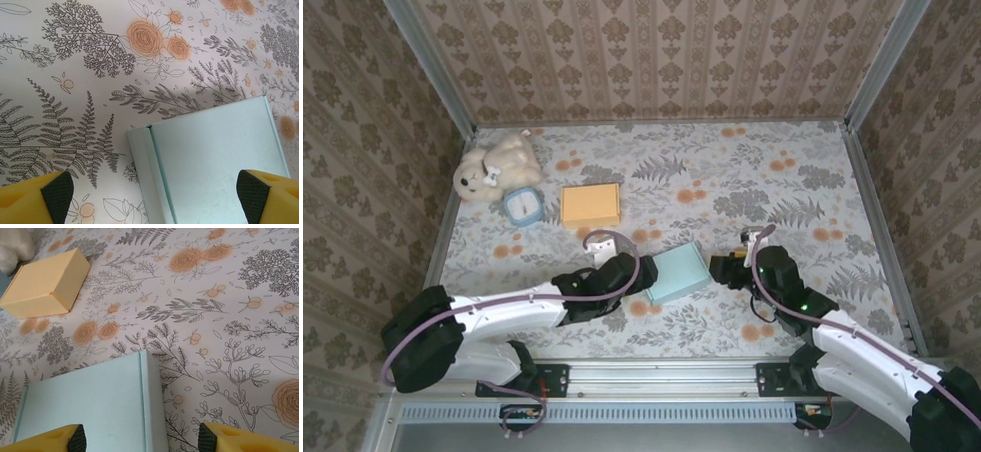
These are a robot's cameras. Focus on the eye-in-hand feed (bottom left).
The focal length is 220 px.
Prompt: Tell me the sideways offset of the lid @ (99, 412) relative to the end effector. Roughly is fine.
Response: Close to 4 cm to the left.

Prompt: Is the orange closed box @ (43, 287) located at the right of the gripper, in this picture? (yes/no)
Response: No.

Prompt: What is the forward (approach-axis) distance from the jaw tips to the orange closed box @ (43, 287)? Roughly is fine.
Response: Roughly 29 cm.

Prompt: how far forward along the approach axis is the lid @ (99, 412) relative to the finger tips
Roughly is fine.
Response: Something like 8 cm.

